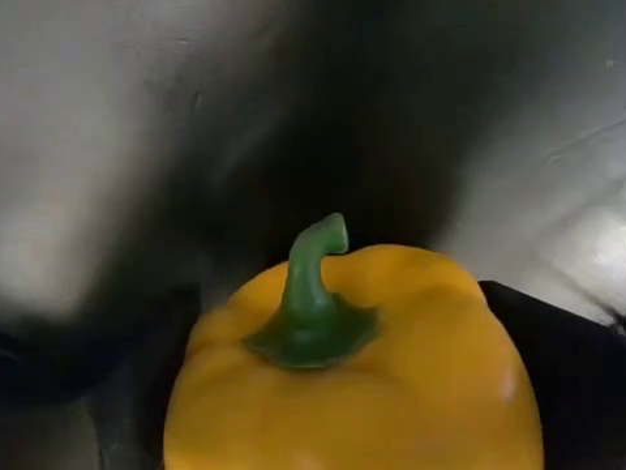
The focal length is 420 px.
1. Give the depth of pixel (144, 387) relative to the camera. Measure in centimetres. Format: JSON
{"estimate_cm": 8}
2. Depth reading at pixel (461, 92) in centimetres? Format: JSON
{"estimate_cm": 10}
3. Camera distance of pixel (507, 191) in centimetres? Format: JSON
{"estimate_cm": 11}
